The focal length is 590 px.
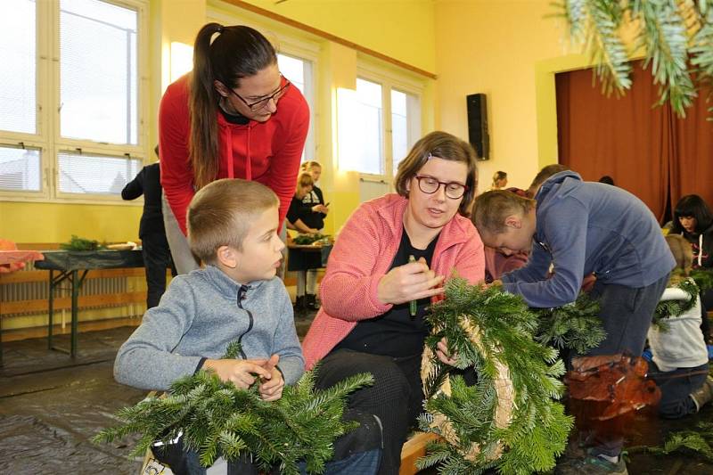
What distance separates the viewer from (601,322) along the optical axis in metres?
2.33

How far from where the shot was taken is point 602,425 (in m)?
2.16

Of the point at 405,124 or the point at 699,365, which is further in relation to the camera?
the point at 405,124

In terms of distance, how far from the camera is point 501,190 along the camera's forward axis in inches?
109

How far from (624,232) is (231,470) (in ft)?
5.78

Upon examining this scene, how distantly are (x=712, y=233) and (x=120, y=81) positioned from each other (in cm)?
621

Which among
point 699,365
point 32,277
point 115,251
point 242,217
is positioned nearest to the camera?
point 242,217

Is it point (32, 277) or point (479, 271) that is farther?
point (32, 277)

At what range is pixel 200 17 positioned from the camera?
7.12m

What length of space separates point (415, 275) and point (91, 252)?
11.6 ft

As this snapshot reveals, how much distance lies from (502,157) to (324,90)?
3.56 meters

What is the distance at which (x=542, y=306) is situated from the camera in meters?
2.22

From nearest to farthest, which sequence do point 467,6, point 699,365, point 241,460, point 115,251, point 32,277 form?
point 241,460 → point 699,365 → point 115,251 → point 32,277 → point 467,6

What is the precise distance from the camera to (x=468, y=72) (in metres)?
10.9

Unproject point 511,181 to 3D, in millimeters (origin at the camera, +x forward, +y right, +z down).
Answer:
(10500, 2763, -1003)

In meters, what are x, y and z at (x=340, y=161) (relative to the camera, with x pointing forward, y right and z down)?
(9.23, -0.24, -1.19)

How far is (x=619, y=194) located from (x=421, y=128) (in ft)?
30.4

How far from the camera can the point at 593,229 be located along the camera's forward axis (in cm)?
232

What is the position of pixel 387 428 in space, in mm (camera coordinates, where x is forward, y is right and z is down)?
(1509, 79, 490)

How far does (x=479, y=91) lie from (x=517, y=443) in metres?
10.1

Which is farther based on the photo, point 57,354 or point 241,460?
point 57,354

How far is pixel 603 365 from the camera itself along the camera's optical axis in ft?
7.31

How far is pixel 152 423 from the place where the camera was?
1.19m
